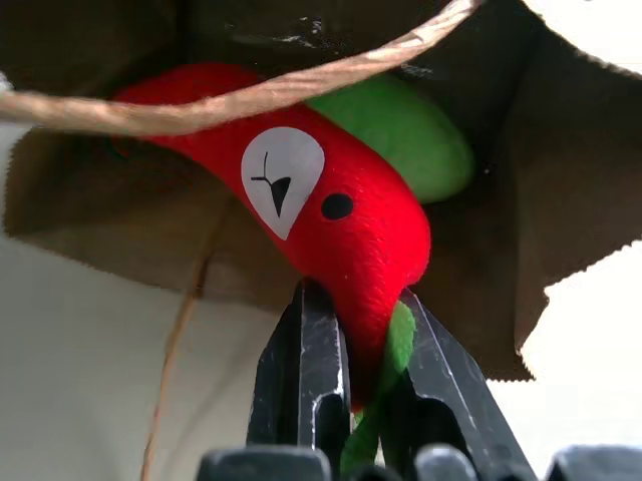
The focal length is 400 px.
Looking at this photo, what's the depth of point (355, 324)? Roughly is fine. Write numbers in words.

Three inches

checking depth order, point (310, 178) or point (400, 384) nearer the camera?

Point (400, 384)

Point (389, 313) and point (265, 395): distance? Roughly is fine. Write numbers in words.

One inch

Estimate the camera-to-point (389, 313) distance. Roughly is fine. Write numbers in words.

Three inches

